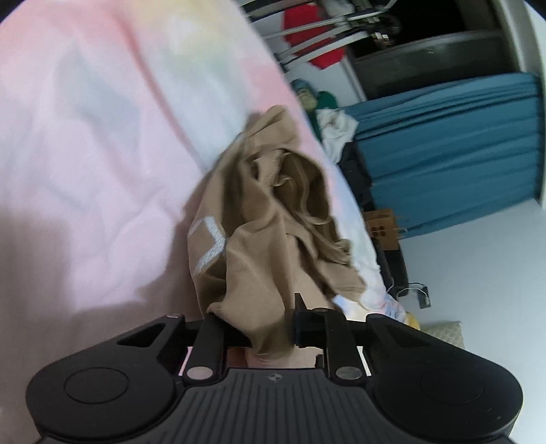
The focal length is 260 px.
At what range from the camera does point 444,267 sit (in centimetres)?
176.1

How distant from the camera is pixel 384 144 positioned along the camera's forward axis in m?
1.67

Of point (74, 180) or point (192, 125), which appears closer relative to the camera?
point (74, 180)

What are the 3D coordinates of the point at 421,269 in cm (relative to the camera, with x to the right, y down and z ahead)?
(124.2, 26.7, 187.7)

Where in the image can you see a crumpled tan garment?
[273,212]

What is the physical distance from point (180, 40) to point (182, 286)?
0.28 meters

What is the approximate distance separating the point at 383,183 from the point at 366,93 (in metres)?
0.72

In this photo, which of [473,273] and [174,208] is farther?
[473,273]

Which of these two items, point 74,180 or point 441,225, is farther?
point 441,225

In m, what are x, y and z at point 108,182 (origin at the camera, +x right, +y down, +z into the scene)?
(-0.109, -0.036, 0.140)

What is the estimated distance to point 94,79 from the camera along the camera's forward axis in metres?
0.13

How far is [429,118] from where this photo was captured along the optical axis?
4.657ft

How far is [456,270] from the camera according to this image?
1.68 meters

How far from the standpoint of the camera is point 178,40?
0.22m

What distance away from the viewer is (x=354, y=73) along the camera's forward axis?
143.6cm

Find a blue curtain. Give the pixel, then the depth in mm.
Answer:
[444,154], 1585 mm

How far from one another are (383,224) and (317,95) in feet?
3.52

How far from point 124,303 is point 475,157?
7.451ft

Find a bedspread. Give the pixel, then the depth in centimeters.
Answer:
(102, 137), 13.8 centimeters

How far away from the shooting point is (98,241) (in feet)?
0.42
